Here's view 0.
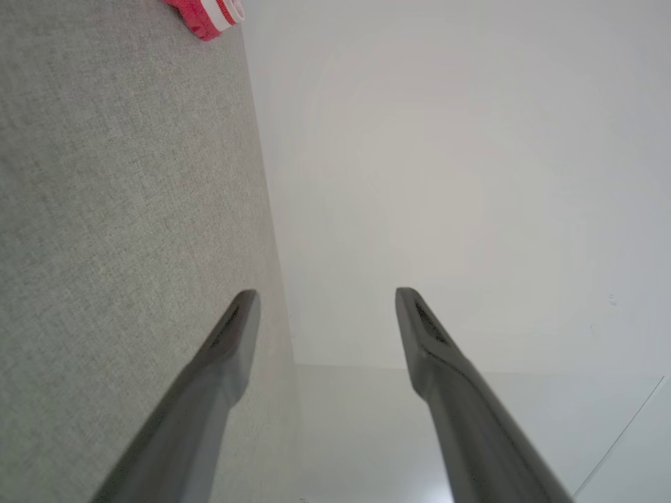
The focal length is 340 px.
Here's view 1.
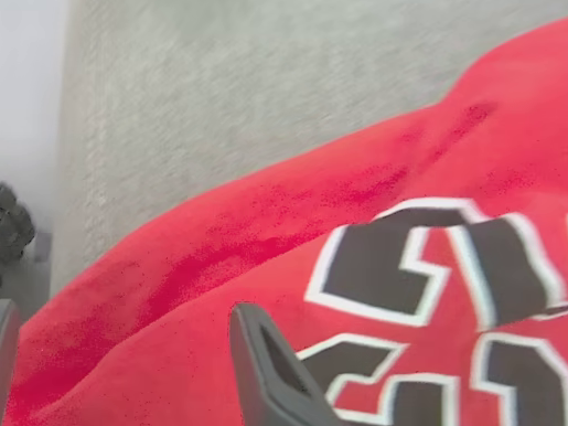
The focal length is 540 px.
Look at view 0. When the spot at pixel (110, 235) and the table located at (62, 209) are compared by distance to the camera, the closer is the table located at (62, 209).
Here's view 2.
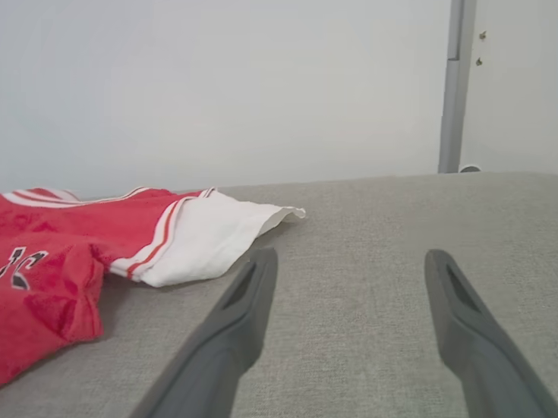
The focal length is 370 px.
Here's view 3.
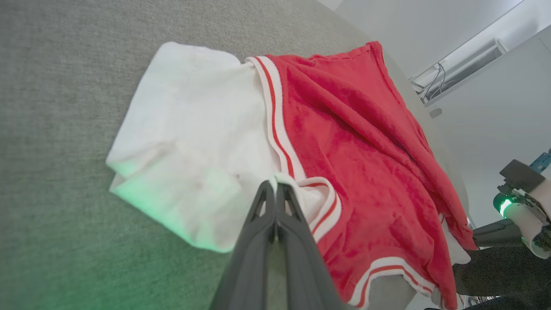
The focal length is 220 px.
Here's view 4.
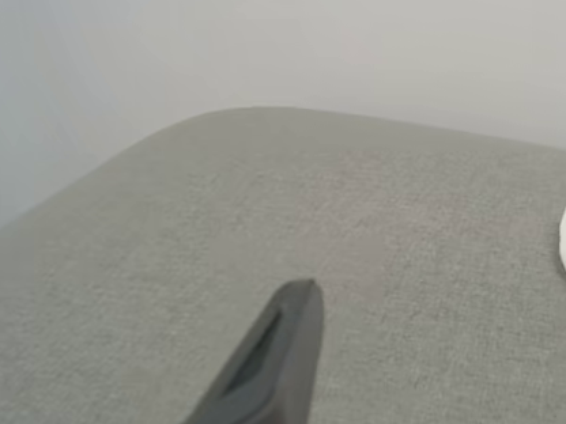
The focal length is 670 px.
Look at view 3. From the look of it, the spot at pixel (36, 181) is 8 cm from the camera.
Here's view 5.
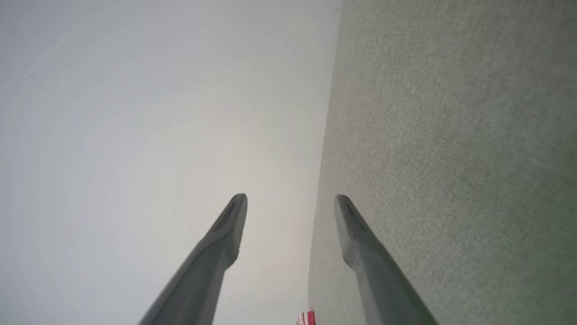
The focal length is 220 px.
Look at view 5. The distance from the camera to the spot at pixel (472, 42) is 12 cm.
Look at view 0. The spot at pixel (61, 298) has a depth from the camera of 13 cm.
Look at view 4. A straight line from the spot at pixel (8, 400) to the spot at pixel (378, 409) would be 14 cm long.
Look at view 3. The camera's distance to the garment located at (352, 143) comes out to 23 cm.
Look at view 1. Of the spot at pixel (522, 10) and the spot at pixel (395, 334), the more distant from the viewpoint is the spot at pixel (522, 10).
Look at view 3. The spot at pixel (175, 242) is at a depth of 10 cm.
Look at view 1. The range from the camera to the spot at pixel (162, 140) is 19 cm.
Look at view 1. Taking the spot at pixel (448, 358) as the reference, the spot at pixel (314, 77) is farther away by 5 cm.
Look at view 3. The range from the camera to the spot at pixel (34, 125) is 9 cm.
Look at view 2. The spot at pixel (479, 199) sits 34 cm from the camera.
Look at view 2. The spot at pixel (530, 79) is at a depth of 50 cm.
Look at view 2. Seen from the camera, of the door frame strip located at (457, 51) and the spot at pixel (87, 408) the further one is the door frame strip located at (457, 51).
